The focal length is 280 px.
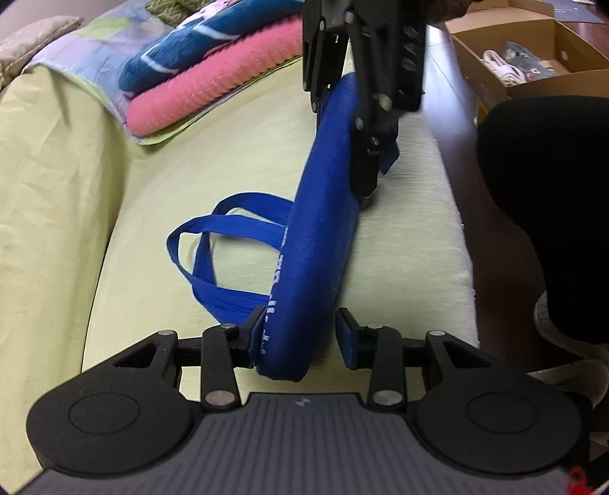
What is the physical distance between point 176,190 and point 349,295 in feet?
1.082

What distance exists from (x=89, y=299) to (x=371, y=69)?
1.893ft

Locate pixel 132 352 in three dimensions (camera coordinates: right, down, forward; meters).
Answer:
(-0.059, 0.033, 0.077)

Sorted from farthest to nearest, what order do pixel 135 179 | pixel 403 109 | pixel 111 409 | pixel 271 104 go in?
pixel 135 179 > pixel 271 104 > pixel 403 109 > pixel 111 409

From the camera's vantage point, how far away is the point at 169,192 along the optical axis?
0.406 m

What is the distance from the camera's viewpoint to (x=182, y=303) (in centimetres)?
26.2

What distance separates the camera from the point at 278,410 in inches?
2.23

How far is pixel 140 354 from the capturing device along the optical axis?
79 mm

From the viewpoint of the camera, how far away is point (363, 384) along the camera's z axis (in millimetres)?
158

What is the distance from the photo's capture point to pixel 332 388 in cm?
16.2

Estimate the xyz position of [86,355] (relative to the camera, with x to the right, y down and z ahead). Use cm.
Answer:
(-40.0, 18.5, 36.8)

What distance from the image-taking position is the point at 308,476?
0.037 metres

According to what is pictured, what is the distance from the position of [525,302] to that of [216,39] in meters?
0.820

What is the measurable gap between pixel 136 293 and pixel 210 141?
0.884ft

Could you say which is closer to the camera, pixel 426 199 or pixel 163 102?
pixel 426 199

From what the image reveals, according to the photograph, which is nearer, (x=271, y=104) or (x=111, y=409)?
(x=111, y=409)

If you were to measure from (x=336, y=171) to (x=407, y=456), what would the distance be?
0.451ft

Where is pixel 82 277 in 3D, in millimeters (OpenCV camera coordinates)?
(-434, 47, 417)

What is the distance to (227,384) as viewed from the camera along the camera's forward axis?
0.066 meters

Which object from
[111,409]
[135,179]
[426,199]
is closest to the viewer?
[111,409]

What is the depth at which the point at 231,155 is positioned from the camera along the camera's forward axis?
0.355 metres

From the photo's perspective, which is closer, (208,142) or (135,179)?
(208,142)

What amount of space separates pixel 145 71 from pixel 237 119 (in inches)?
11.30
